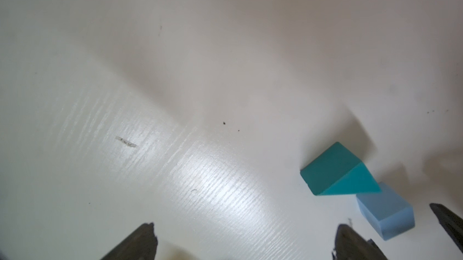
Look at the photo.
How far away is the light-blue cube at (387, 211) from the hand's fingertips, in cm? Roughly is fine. 13 centimetres.
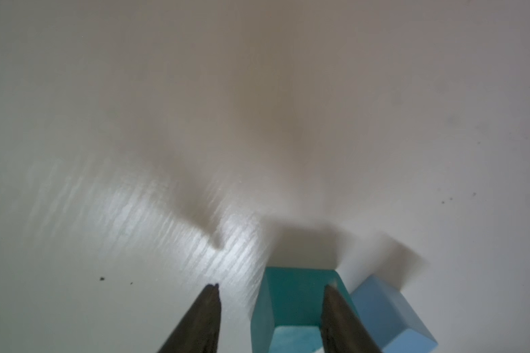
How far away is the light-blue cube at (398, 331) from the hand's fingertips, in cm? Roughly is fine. 7 centimetres.
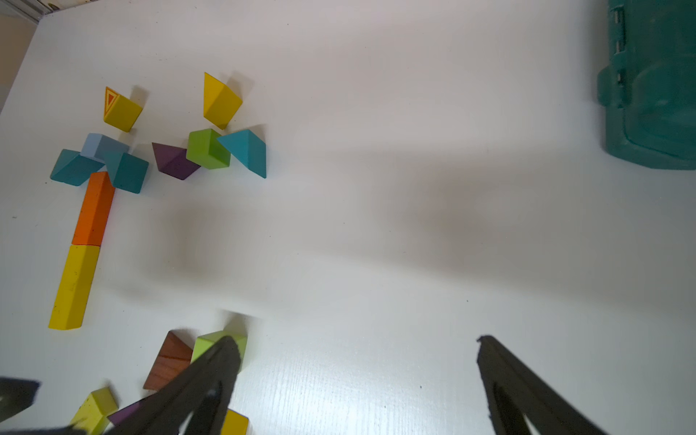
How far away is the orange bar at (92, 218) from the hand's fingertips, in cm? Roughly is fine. 38 centimetres.
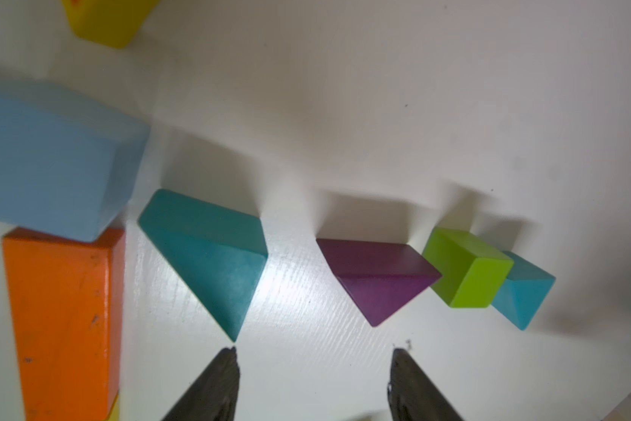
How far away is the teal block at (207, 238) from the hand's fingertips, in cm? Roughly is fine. 6 centimetres.
